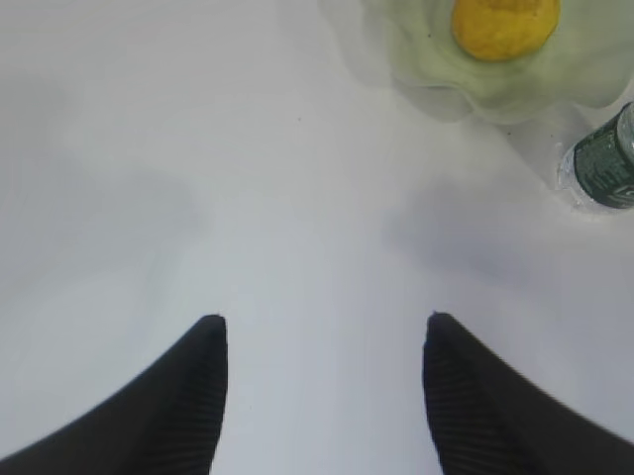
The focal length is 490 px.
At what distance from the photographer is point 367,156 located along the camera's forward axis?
0.37 metres

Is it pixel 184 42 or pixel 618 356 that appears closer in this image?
pixel 618 356

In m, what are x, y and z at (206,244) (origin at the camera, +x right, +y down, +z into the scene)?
(-0.081, 0.017, 0.354)

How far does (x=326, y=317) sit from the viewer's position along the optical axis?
0.34 metres

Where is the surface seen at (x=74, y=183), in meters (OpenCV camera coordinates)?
(-0.179, -0.028, 0.363)

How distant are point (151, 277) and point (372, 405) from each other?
0.583 feet

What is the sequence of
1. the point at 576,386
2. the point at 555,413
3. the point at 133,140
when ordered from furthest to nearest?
the point at 133,140
the point at 576,386
the point at 555,413

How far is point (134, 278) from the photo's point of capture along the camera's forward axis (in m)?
0.35

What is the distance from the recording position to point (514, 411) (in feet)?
0.26

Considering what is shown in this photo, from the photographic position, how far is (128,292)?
34.5cm

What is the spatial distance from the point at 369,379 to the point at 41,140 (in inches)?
11.80

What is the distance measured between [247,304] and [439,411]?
250 millimetres

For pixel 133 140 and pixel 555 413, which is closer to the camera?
pixel 555 413

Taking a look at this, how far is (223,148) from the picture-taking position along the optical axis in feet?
1.22

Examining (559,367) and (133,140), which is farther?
(133,140)

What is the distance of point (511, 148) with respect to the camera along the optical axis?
37.7cm

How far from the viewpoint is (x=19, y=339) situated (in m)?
0.34

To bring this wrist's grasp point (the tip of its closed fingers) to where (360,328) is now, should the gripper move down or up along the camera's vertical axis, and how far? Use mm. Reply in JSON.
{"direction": "down", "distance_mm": 43}

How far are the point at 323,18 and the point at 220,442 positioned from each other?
1.080 feet

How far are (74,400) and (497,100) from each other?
375 mm

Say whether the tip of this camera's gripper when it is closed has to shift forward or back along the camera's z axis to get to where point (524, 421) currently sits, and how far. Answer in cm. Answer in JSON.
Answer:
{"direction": "back", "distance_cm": 4.6}

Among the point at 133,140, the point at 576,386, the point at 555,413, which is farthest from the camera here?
the point at 133,140

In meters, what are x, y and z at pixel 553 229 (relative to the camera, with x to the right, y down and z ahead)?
(0.174, 0.005, 0.361)

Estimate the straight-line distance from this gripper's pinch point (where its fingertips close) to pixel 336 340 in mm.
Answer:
225

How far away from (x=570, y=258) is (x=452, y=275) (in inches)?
3.42

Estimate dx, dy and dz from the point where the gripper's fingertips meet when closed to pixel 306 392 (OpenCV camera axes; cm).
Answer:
(-1.0, 8.4, 21.1)

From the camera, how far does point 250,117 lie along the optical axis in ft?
1.24
